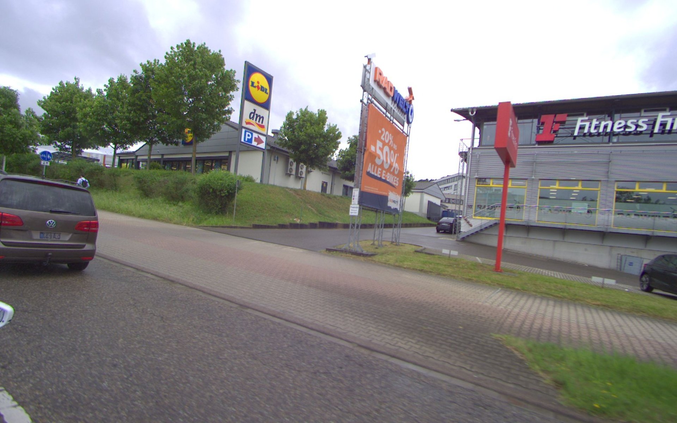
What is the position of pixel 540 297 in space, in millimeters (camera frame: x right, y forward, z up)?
(5278, 9178, -1935)

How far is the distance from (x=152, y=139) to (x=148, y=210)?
1397cm

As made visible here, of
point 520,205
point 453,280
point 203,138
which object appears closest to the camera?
point 453,280

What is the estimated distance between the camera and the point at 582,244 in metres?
22.4

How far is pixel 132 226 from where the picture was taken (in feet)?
49.5

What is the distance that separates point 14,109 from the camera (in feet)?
52.1

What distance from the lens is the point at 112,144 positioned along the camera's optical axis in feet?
117

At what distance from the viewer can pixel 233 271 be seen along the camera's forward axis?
26.8ft

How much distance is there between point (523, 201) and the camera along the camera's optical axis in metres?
24.3

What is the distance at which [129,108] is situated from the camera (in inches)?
1217

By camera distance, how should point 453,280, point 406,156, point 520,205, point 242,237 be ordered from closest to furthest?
point 453,280
point 242,237
point 406,156
point 520,205

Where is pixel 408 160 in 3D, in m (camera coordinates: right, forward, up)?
(3.54, 18.15, 3.06)

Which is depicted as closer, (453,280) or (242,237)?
(453,280)

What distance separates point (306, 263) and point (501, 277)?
589 centimetres

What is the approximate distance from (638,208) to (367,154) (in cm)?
1881

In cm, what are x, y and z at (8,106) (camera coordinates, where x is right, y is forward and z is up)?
(-1488, 1560, 491)

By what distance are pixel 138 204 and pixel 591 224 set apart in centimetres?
2933

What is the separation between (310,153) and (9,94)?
1855cm

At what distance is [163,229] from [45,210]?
1010cm

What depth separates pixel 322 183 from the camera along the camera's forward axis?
39530mm

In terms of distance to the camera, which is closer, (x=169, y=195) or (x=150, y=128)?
(x=169, y=195)

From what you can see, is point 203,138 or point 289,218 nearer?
point 289,218

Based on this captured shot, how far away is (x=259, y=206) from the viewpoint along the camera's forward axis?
2265cm
